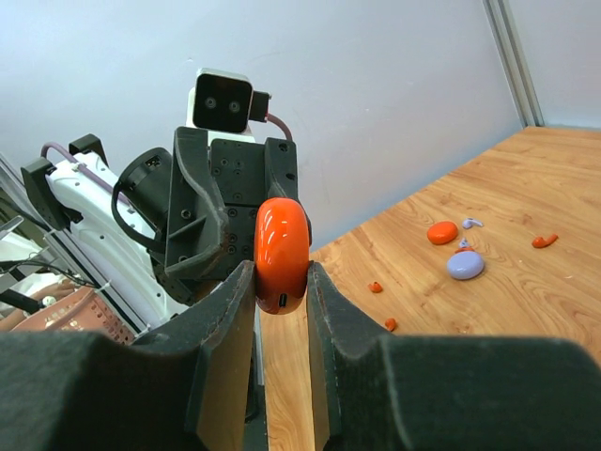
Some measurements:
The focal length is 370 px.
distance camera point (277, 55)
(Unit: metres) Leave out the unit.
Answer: 0.720
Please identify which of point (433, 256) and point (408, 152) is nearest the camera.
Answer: point (433, 256)
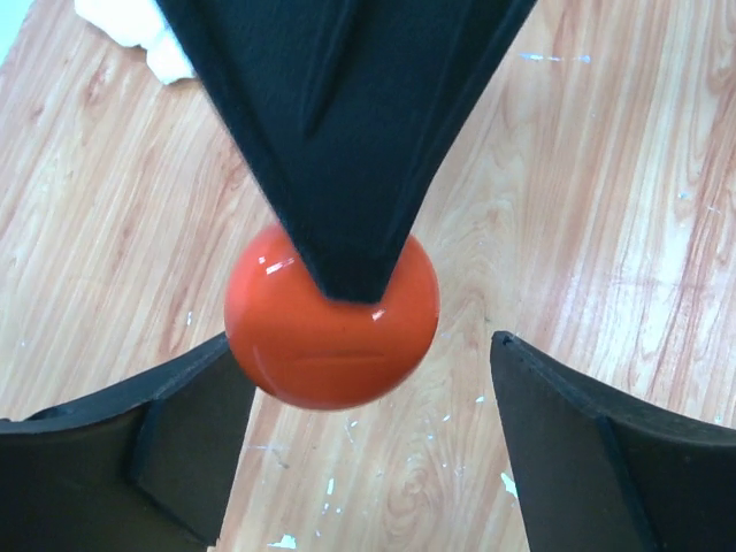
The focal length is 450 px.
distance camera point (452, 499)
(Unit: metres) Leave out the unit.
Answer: 0.237
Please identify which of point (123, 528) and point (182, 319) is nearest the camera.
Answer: point (123, 528)
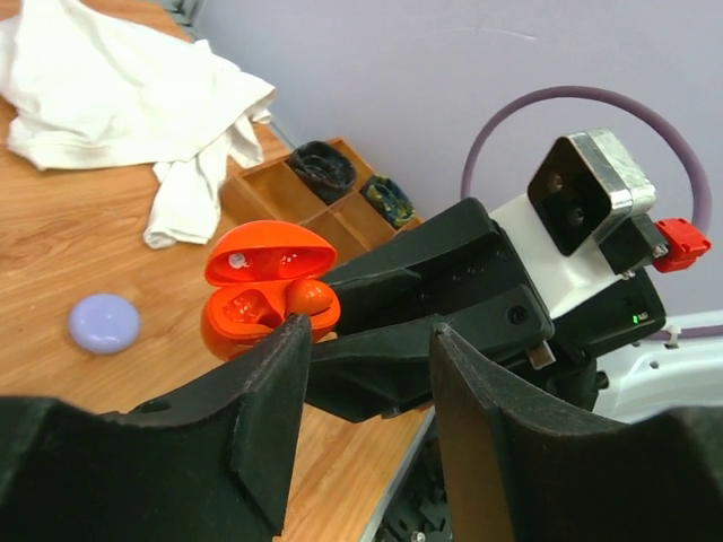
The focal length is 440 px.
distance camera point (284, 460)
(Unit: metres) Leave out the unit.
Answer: 0.114
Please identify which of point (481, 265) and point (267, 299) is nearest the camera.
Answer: point (267, 299)
